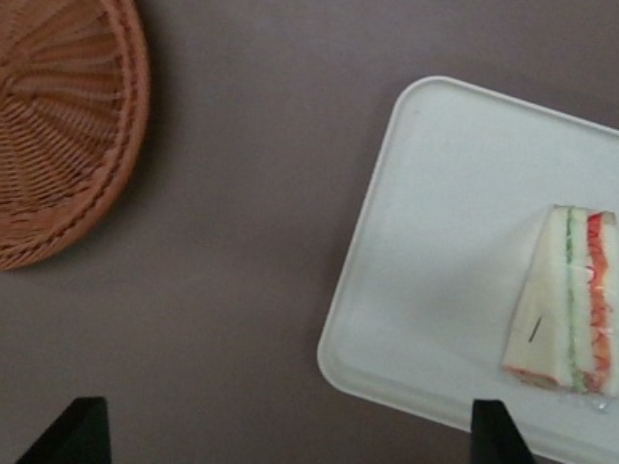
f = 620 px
**Question:** If you measured from the camera, would pixel 295,86 or pixel 125,461 be closer?
**Answer:** pixel 295,86

**Question:** Could you tell me how far apart pixel 125,461 and pixel 303,353 really are in centimetres?
**Answer:** 19.4 cm

**Question:** distance from camera to pixel 190,34 in centimetres?
**Answer:** 48.6 cm

**Question:** How far back from the lens is pixel 59,300 in centimetres?
**Answer:** 54.5 cm

